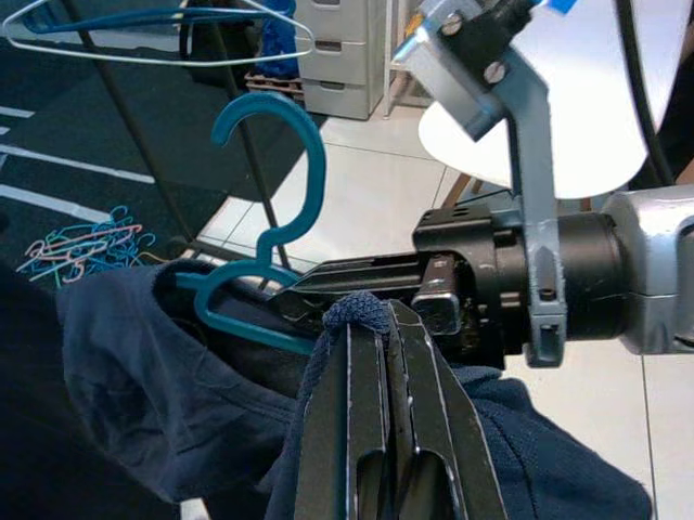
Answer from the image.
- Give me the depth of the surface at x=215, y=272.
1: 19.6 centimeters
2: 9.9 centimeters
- 1
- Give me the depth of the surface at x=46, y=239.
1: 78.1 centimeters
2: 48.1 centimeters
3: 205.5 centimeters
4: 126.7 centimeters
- 4
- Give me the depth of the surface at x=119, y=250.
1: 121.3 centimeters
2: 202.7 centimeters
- 1
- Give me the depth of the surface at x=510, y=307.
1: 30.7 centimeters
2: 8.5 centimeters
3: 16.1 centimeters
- 3
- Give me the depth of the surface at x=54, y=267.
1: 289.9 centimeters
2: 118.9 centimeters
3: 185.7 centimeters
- 2
